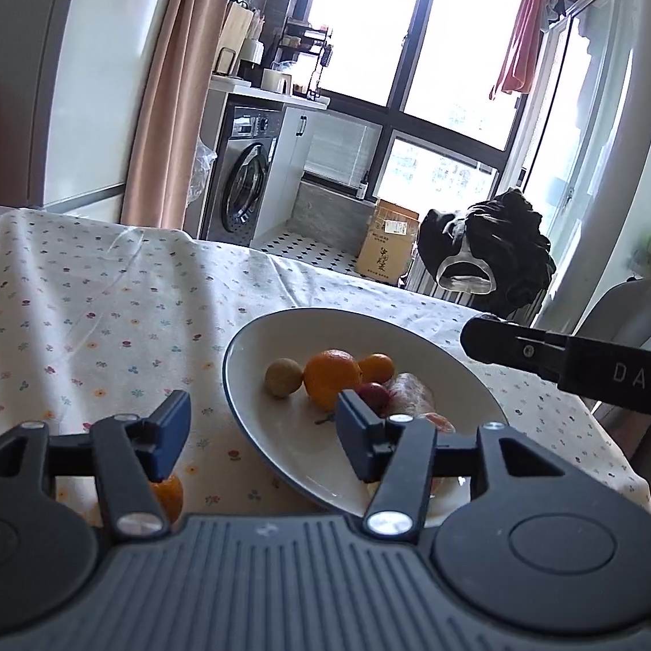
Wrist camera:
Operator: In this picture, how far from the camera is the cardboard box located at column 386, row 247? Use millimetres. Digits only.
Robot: 2419
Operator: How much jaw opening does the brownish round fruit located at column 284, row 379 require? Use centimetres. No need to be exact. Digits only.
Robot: 3
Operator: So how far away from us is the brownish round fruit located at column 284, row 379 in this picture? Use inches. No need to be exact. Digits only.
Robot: 11
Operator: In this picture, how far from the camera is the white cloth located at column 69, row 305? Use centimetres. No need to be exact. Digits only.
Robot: 33
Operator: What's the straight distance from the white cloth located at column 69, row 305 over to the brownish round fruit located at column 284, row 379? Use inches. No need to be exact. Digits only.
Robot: 7
